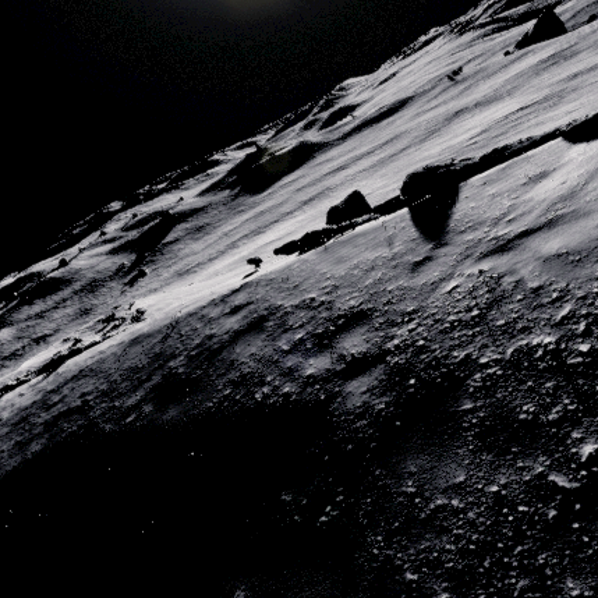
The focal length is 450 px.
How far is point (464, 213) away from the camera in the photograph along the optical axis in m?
7.00

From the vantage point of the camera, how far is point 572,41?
245 ft

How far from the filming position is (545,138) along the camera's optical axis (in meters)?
7.82

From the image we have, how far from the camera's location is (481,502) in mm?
3364

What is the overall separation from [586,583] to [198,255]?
7873cm

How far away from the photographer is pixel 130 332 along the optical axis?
549 inches

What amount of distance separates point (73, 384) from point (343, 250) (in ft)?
26.8

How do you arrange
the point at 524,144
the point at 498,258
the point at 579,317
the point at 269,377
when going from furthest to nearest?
1. the point at 524,144
2. the point at 269,377
3. the point at 498,258
4. the point at 579,317

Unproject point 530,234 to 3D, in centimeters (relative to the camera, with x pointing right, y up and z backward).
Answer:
(273, 78, -531)

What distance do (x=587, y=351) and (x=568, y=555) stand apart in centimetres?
149

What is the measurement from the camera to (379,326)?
5831 millimetres

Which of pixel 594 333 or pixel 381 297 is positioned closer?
pixel 594 333

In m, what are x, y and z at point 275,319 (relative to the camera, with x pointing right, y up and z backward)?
(-0.40, -0.32, -7.65)

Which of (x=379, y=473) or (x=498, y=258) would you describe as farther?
(x=498, y=258)

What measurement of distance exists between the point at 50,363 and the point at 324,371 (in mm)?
17167

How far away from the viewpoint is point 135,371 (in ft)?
31.6

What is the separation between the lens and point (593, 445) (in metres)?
3.13

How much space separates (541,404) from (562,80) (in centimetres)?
6429

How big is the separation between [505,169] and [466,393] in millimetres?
4997

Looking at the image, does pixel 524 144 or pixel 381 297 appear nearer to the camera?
pixel 381 297

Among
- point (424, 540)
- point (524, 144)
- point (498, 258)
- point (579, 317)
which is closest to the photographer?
point (424, 540)

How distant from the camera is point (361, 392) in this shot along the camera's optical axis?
16.4ft

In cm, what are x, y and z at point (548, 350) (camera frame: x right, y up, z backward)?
(196, -39, -366)
